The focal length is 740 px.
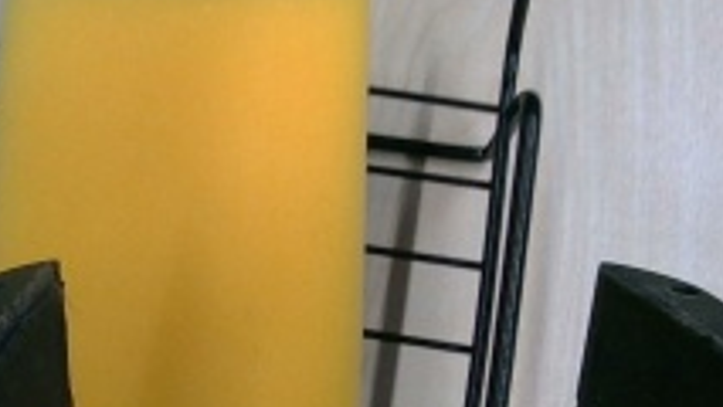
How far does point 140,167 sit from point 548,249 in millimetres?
112

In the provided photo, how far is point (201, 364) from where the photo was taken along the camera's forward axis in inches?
4.71

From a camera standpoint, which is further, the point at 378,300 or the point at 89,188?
the point at 378,300

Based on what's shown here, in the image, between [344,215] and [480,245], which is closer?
[344,215]

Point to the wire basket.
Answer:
(490, 364)

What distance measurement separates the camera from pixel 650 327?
0.089 meters

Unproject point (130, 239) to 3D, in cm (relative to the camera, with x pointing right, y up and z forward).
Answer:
(-4.0, -0.6, 12.4)

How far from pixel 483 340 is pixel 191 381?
0.203ft

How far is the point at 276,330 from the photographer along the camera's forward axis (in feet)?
0.399

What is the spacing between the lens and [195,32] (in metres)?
0.133

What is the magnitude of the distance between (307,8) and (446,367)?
0.097 meters

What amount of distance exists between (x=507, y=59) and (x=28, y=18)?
10.1cm

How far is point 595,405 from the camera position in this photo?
0.098 m

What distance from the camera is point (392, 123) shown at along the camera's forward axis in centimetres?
20.3

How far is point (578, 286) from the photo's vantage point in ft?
0.637

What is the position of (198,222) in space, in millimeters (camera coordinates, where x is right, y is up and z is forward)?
(-28, -3, 125)

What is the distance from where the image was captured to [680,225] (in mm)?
200

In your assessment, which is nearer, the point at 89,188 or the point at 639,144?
the point at 89,188
